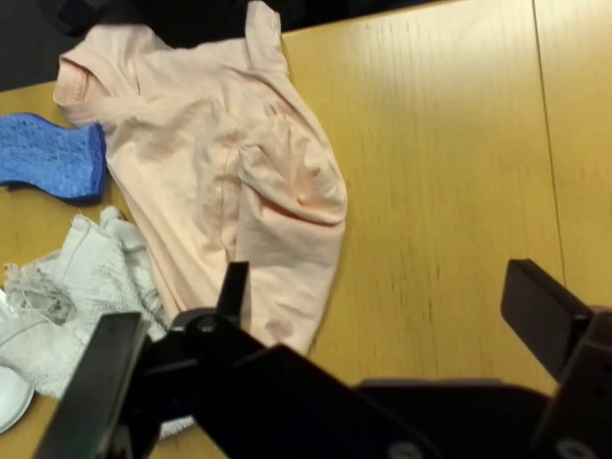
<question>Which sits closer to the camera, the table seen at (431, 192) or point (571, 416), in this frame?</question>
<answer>point (571, 416)</answer>
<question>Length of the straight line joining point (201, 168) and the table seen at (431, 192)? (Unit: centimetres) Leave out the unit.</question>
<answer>20</answer>
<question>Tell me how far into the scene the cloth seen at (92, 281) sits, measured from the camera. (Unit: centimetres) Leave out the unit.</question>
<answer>38</answer>
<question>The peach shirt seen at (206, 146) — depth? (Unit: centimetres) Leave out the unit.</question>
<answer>41</answer>
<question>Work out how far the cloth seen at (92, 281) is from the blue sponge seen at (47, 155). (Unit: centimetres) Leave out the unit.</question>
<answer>13</answer>
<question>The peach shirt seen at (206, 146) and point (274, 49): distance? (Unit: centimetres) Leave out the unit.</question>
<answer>10</answer>
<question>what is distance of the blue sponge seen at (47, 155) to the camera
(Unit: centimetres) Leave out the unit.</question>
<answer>42</answer>
